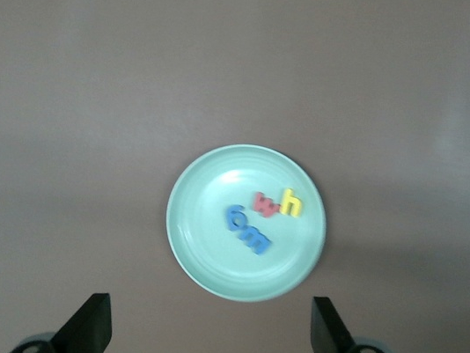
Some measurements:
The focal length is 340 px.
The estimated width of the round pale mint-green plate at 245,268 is 201 millimetres.
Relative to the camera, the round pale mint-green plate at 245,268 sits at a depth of 455 millimetres.
